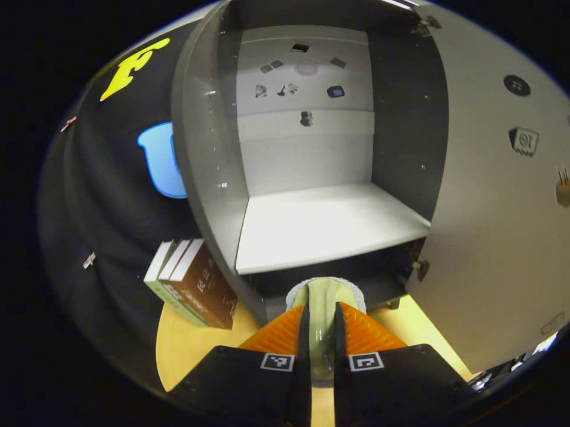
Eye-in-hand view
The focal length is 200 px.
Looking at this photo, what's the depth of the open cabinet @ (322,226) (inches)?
About 13.0 in.
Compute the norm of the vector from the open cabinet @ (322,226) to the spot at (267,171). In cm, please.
It comes to 24.4 cm.
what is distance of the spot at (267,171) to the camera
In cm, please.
Its depth is about 48.4 cm.
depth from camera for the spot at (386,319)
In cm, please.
I'd estimate 38.8 cm.
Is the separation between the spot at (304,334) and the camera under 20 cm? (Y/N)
Y
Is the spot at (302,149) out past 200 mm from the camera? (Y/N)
Y
